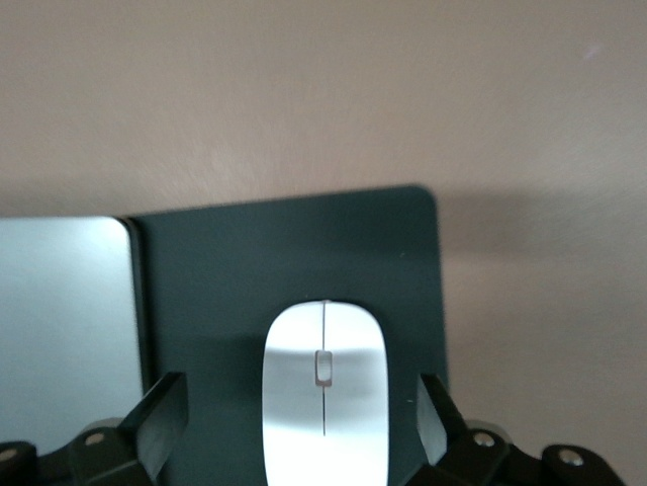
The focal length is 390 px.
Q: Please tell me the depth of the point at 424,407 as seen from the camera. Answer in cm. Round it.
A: 14cm
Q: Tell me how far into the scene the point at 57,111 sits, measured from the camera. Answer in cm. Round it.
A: 19cm
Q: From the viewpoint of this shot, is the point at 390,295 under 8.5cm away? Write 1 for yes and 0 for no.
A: 0
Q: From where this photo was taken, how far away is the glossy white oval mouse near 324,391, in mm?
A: 182mm
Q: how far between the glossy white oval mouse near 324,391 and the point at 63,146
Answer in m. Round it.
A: 0.17m
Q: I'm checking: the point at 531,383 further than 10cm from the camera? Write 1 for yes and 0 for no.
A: 1
